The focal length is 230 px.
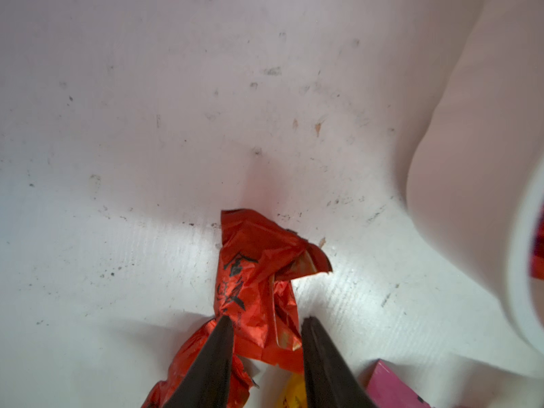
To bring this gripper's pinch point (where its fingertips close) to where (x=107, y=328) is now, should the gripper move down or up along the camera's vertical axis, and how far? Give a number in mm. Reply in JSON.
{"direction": "down", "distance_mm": 26}

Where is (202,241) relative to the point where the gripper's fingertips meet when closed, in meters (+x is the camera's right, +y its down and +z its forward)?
(-0.039, -0.028, 0.038)

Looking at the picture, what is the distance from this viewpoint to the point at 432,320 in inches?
6.02

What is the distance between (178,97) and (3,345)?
18.9 centimetres

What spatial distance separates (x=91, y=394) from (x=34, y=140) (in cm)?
16.0

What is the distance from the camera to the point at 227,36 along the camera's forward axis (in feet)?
0.358

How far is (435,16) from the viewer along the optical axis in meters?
0.111

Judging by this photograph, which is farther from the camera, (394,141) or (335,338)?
(335,338)

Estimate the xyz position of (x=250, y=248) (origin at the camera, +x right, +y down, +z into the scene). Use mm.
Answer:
(-11, 20, 113)

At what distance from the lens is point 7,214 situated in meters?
0.125

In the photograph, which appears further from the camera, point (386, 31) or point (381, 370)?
point (381, 370)

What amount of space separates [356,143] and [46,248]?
0.611ft

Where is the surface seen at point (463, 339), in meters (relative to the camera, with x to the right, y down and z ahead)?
(0.129, 0.085, 0.158)

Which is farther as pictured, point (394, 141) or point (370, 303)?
point (370, 303)

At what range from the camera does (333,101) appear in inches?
4.65

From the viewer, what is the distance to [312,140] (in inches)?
4.81

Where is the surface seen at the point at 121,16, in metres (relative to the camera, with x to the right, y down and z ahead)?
(-0.072, -0.084, 0.106)

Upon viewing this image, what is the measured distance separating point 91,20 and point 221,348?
14.7 cm

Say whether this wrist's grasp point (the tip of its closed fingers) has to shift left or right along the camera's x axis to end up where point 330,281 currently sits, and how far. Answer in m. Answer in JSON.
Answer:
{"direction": "right", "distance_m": 0.039}

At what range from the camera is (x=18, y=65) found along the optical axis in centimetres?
10.8

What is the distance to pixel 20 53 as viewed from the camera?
107 mm

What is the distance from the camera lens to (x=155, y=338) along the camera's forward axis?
14.8 cm

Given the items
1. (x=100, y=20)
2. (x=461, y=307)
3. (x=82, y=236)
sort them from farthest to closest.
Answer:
(x=461, y=307)
(x=82, y=236)
(x=100, y=20)

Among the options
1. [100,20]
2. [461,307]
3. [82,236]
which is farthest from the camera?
[461,307]

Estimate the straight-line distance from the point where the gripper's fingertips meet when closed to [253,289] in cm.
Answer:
2.2

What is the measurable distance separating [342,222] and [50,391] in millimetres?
225

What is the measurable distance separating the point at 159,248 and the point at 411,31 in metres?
0.171
